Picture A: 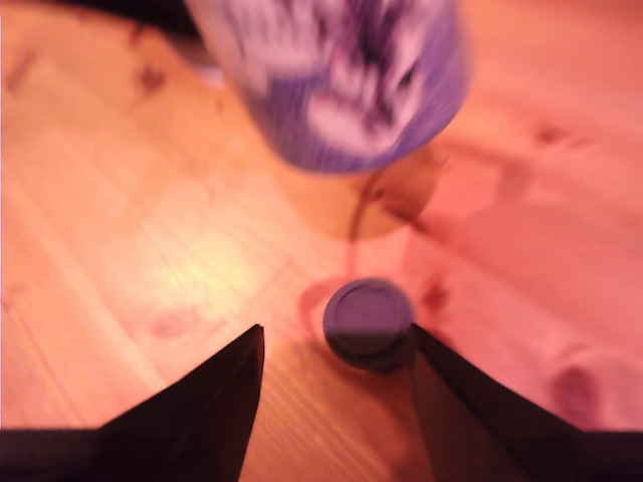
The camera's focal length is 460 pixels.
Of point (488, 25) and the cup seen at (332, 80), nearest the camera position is the cup seen at (332, 80).
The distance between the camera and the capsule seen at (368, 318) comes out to 180 millimetres.
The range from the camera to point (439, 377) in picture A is 102 millimetres.
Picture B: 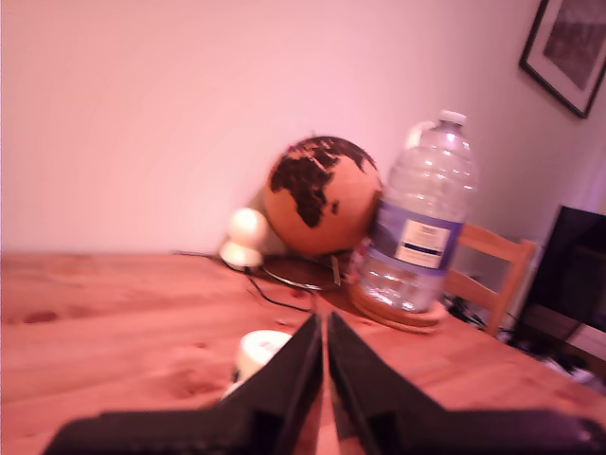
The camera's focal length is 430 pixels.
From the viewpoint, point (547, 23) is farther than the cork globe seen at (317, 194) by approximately 750 millimetres.
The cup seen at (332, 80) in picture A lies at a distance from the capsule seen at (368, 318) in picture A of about 94 millimetres.
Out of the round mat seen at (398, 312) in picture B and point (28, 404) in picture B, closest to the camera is point (28, 404) in picture B.
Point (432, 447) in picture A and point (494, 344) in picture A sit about 101 millimetres from each other.
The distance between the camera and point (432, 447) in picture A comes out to 111 millimetres.
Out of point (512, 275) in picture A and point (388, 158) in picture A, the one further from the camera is point (512, 275) in picture A.
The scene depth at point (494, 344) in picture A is 200 millimetres.
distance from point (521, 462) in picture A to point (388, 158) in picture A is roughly 97 millimetres
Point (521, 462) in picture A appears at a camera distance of 70 millimetres.
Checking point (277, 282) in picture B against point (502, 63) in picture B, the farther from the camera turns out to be point (502, 63) in picture B.
